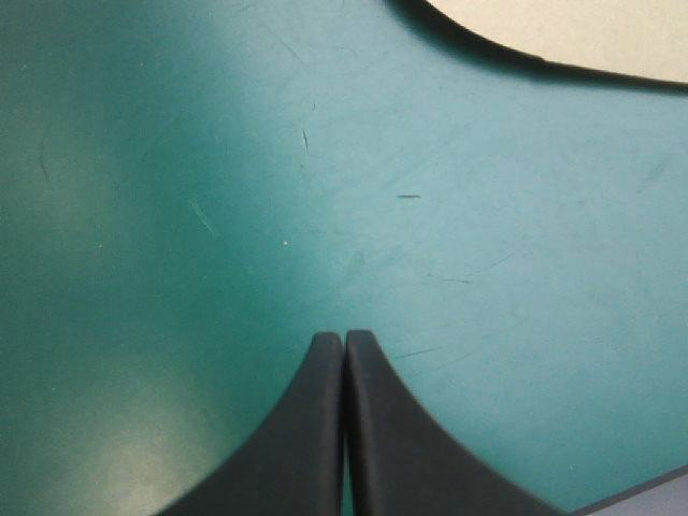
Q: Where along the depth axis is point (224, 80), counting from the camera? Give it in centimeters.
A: 20.8 centimeters.
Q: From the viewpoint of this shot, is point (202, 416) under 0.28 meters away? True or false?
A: True.
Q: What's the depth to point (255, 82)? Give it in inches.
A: 8.2 inches.
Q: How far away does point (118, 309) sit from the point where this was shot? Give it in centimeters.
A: 18.5 centimeters.
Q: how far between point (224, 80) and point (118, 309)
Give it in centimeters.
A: 9.4 centimeters.
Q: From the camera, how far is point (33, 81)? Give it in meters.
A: 0.208 meters.
